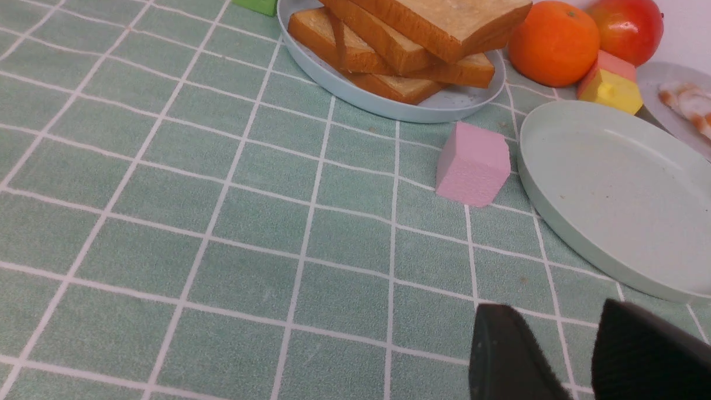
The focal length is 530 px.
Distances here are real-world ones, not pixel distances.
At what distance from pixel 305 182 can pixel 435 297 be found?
95 millimetres

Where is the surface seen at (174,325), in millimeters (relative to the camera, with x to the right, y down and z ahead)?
(-74, 51, 215)

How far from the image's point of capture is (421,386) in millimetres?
227

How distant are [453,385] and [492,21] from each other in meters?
0.233

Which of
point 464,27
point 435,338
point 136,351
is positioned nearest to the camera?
point 136,351

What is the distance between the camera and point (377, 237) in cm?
28.1

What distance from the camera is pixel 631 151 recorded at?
41.1 cm

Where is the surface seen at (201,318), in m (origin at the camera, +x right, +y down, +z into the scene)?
(-0.065, 0.050, 0.221)

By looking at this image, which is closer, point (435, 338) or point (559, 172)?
point (435, 338)

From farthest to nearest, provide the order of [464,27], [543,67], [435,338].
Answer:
[543,67] > [464,27] > [435,338]

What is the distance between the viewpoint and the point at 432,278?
27.2 centimetres

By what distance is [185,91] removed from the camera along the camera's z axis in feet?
1.055

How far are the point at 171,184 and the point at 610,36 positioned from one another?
39.9 cm

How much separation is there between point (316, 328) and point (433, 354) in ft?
0.181

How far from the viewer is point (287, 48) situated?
0.379 meters

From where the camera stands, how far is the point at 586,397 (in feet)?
0.809

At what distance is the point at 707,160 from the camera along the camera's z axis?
1.327ft

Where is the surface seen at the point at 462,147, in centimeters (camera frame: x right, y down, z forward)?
(6.0, -3.0, 30.0)

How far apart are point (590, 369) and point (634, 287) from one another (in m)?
0.221

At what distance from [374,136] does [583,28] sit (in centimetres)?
22.2

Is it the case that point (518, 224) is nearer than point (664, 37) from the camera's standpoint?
Yes

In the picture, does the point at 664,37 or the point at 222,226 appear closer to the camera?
the point at 222,226

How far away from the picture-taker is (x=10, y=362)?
18.8 centimetres
